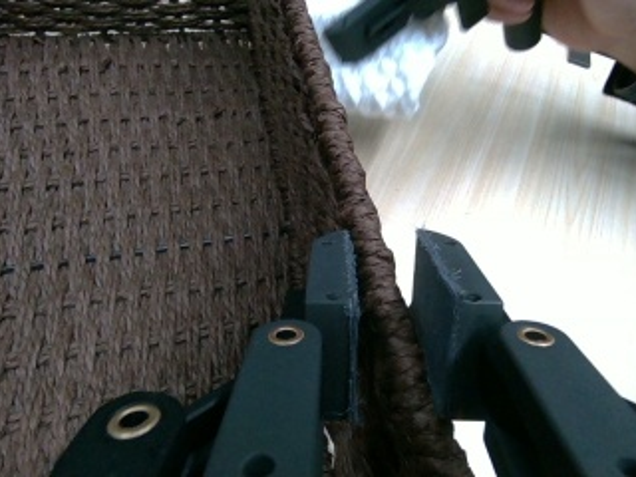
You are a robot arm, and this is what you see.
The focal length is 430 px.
How far is it from the cloth @ <386, 76> over to point <446, 134>? Tell me briefly.
Answer: Estimated: 11.6cm.
In this picture, how far from the camera is point <177, 239>? Tell me briefly.
Answer: Its depth is about 22.4cm.
Pick the farther one: point <493, 106> or the cloth @ <386, 76>. Tell me briefly.
Answer: I'd go with point <493, 106>.
how far away is point <569, 368> from the camera in this shot
Tell me briefly.
Answer: The depth is 5.9cm.
Compare the depth of point <623, 50> and point <446, 134>. Which is farther? Tell me briefly.
Answer: Farther: point <446, 134>
Point <438, 301> is how far from the camera? Tell me briefly.
Answer: The depth is 8.1cm.
What distance is point <44, 251> from the camera at? Tell me briefly.
Answer: The camera is 21.5cm from point <44, 251>.
